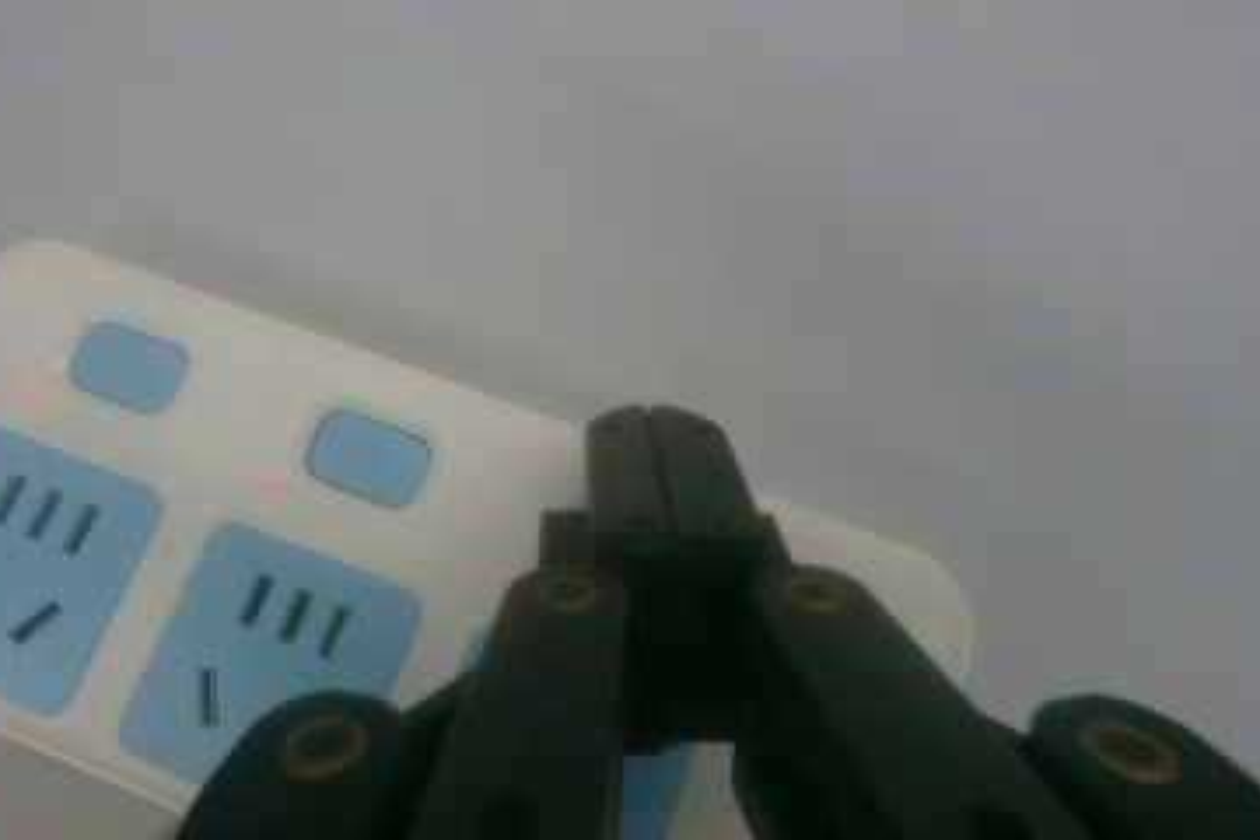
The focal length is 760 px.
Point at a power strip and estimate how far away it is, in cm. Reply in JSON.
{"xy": [190, 516], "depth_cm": 11.2}
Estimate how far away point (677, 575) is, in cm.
7.7
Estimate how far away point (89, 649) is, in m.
0.108
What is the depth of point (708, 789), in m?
0.085
